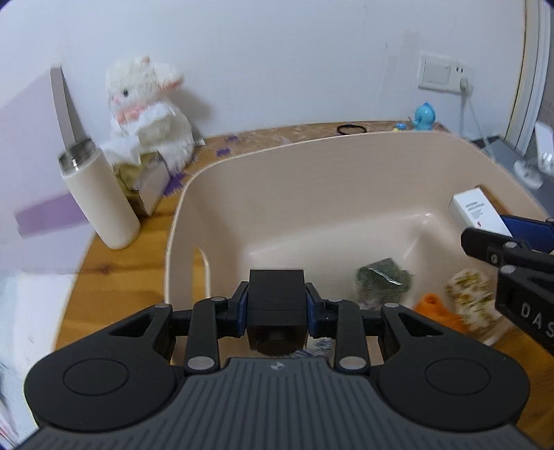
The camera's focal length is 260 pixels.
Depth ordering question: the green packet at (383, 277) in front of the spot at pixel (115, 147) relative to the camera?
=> Yes
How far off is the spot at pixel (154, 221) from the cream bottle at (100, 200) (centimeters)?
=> Roughly 9.8 centimeters.
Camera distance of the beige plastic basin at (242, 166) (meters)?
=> I'd estimate 0.221 meters.
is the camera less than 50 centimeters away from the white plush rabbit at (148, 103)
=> Yes
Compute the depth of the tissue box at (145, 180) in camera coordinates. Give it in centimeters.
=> Roughly 34.8 centimeters from the viewpoint.
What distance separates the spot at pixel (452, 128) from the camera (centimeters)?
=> Maybe 53.1 centimeters.
